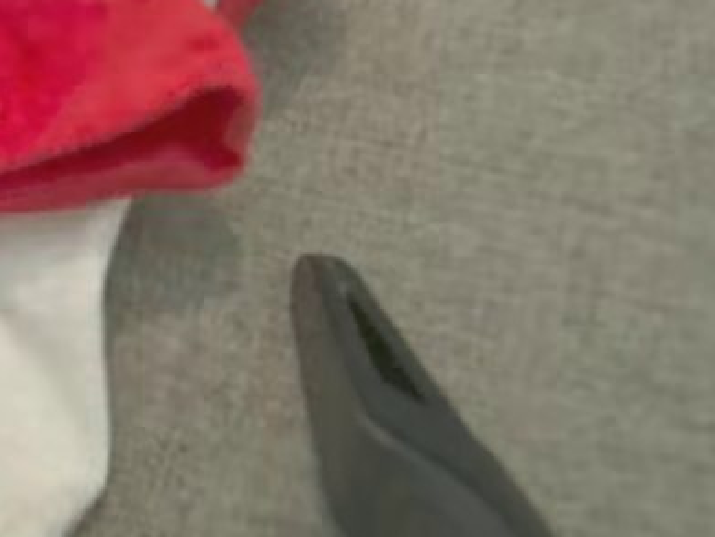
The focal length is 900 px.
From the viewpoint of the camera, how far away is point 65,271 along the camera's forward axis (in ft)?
0.30

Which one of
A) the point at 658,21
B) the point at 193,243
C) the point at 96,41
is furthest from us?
the point at 658,21

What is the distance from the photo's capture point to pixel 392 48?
12.0 cm

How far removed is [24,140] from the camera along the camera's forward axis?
78 millimetres

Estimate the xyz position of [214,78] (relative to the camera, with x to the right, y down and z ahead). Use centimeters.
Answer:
(-1.2, -1.7, 7.7)

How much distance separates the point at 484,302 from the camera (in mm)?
105

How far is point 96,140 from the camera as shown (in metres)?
0.08

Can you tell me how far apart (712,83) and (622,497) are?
0.06 meters

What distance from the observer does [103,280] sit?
0.325 feet

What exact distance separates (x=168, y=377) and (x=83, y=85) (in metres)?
0.03

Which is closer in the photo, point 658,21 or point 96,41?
point 96,41

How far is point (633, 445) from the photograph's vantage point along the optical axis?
0.10 m

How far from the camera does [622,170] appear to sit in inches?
4.56

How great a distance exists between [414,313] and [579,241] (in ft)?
0.07

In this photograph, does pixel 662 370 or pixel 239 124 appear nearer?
pixel 239 124

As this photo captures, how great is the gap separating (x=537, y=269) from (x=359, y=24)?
0.130 ft

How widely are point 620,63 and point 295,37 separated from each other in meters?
0.04

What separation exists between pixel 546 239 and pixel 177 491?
0.05 m

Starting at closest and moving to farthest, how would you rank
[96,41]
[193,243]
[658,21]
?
[96,41], [193,243], [658,21]

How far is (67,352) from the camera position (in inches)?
3.54

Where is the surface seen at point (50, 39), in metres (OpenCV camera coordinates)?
(-0.028, -0.022, 0.081)

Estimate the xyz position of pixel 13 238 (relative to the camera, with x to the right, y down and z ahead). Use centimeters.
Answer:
(-3.6, -0.3, 9.1)
